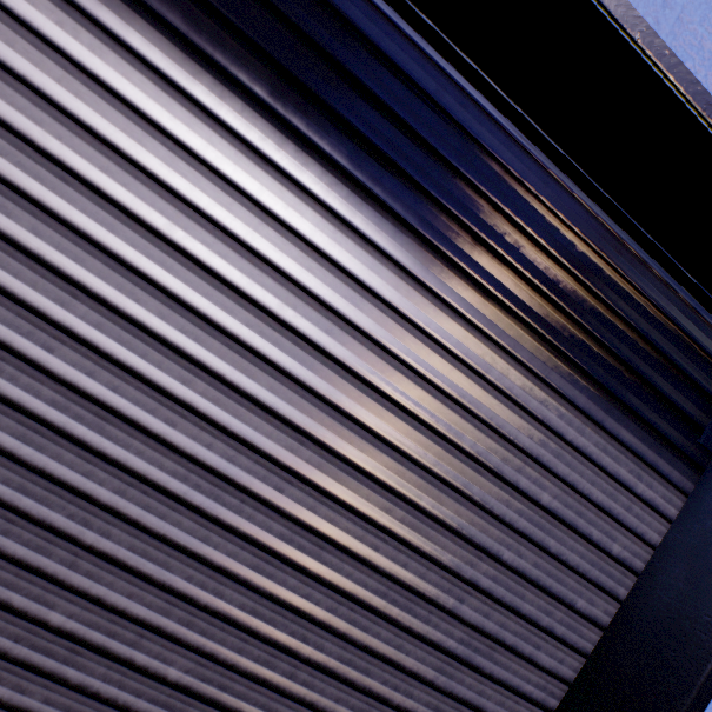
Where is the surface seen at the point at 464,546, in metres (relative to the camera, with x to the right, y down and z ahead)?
(0.42, 0.74, 1.45)

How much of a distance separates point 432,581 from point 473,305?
1.07 meters

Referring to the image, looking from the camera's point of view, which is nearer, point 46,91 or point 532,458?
point 46,91

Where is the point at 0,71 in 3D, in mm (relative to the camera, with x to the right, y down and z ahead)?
(-1029, -826, 1120)

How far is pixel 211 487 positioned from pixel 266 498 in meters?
0.19

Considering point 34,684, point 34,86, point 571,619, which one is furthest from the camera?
point 571,619

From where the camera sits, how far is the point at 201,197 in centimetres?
123

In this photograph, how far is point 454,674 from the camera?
1469 millimetres

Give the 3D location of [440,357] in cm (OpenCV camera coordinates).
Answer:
(32, 0, 139)

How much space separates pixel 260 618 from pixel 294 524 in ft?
1.16

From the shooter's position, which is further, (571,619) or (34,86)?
(571,619)

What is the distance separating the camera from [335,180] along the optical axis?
4.25 ft

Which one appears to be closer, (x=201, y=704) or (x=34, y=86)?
(x=34, y=86)

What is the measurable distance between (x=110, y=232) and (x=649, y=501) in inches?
90.3

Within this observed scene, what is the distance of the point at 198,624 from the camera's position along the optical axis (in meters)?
1.29

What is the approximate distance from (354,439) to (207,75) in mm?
1285

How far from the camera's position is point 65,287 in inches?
46.3

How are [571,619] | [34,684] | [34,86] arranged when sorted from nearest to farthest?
[34,86], [34,684], [571,619]

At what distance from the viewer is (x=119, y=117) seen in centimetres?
118

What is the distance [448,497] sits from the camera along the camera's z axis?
4.68 ft

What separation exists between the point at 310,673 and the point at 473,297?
1511 mm

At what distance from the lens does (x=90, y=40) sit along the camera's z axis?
1.15 metres

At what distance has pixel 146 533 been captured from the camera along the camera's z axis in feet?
4.10
